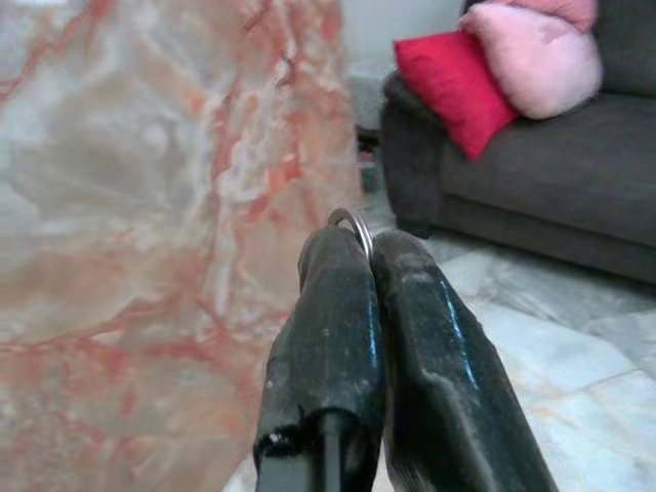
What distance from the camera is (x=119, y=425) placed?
1.375 ft

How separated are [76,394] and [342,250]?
1.302 ft

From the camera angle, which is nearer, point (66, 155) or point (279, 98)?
point (66, 155)

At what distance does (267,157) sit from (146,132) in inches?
6.80

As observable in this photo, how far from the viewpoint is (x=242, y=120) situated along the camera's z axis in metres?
0.470

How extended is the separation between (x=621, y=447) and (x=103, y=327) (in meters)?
0.985

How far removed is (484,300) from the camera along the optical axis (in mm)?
1193

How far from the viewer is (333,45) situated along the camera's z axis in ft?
1.951

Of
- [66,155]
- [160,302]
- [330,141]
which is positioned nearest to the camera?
[66,155]

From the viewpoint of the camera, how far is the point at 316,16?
21.61 inches

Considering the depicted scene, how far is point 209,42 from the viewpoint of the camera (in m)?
0.410

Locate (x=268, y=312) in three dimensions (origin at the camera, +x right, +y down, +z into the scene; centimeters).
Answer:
(-8.2, 10.3, 58.9)

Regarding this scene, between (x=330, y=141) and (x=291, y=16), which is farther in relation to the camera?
(x=330, y=141)

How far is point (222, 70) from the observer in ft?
1.414

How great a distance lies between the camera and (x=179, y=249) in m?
0.433

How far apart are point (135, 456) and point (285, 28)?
51.6 centimetres

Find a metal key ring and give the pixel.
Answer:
(353, 218)

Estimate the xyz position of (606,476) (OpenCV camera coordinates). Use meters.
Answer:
(0.542, 0.457, 0.796)
